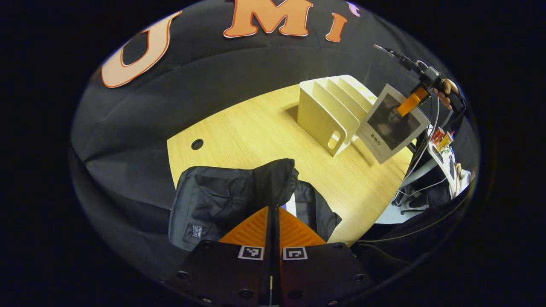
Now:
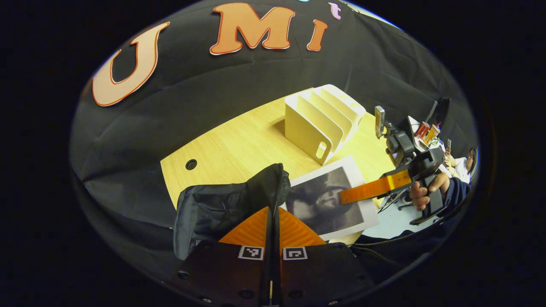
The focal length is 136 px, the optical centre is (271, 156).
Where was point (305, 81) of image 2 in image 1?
[322, 70]
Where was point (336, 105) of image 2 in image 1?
[353, 95]
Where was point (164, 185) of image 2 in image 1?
[167, 164]
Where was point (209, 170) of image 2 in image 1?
[214, 151]
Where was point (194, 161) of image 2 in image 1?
[201, 141]
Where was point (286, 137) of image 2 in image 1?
[298, 123]
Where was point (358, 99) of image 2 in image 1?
[376, 92]
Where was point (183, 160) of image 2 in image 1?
[190, 140]
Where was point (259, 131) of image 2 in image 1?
[271, 115]
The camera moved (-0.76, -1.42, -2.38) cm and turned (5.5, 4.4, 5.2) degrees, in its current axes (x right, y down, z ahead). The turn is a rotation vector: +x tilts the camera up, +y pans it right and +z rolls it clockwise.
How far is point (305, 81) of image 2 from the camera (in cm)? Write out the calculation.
In image 1: (322, 70)
Lens distortion: too large to triangulate
Depth by eye: about 77.9 cm
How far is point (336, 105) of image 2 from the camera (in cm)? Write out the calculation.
In image 1: (353, 95)
Lens distortion: too large to triangulate
Depth by eye: about 53.3 cm
